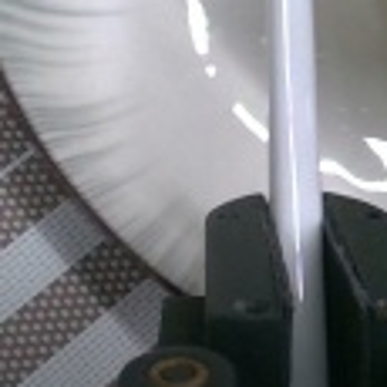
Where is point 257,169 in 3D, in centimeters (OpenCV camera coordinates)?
(1.3, -0.5, 14.6)

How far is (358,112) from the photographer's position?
15.0cm

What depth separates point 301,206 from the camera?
9.7 centimetres

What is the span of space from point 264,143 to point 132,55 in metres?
0.031

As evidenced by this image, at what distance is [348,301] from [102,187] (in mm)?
56

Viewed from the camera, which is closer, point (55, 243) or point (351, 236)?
point (351, 236)

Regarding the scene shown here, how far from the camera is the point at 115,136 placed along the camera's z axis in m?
0.137

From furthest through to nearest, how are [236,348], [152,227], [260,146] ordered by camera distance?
[260,146] > [152,227] > [236,348]

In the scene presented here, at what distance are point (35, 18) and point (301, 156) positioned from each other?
61 mm

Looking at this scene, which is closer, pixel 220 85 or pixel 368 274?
pixel 368 274

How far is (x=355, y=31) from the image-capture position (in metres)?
0.152

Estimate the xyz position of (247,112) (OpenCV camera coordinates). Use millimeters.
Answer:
(11, -16, 148)

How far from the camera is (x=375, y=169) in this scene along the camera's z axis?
149mm

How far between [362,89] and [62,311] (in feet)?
0.249

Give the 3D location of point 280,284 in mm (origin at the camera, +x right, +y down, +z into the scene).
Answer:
(10, 10, 82)

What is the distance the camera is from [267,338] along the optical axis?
0.075 m

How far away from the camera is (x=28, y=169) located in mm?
150

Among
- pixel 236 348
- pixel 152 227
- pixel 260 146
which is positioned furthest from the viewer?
pixel 260 146

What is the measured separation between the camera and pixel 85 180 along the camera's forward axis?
0.398 ft

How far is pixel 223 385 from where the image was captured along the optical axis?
69 mm

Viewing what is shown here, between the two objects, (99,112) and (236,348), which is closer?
(236,348)
